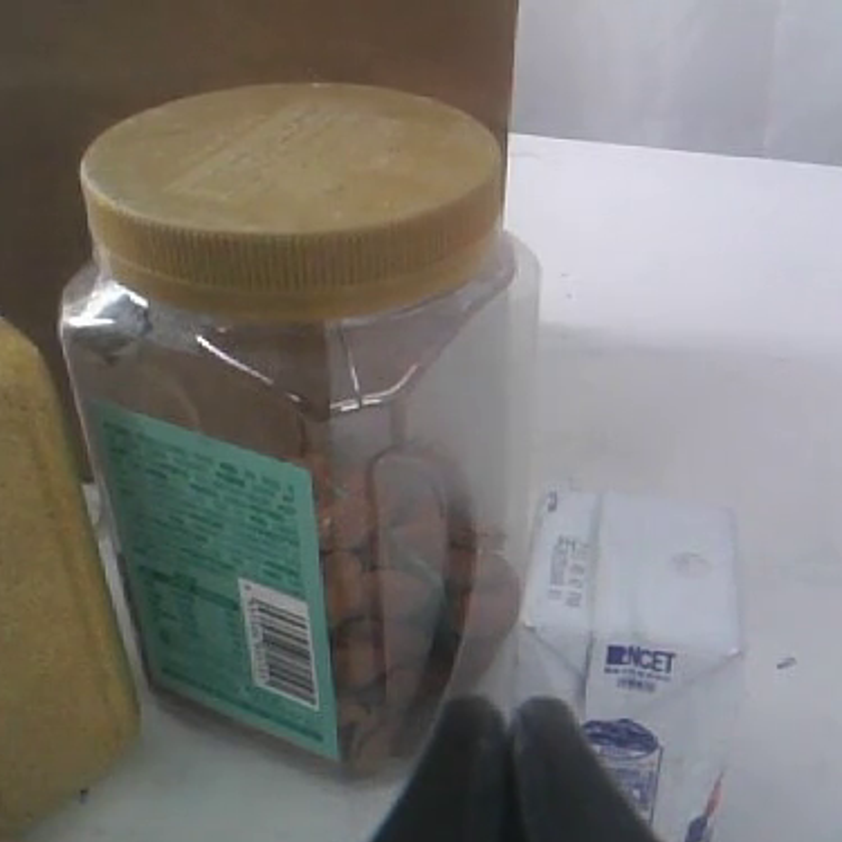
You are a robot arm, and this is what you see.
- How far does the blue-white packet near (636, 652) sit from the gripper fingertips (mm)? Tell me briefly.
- About 110 mm.
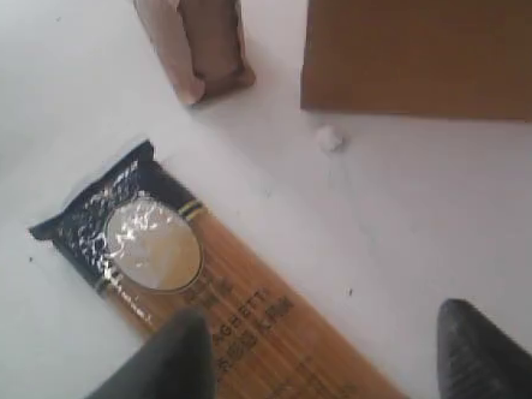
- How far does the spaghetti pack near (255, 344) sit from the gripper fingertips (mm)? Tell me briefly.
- About 255 mm.
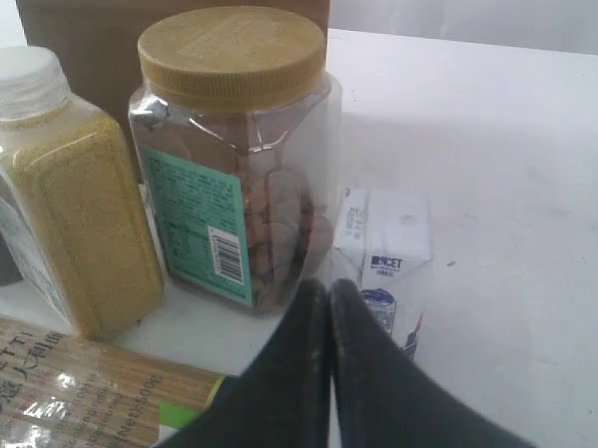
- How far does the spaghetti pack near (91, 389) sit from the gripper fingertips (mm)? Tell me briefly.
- About 181 mm.
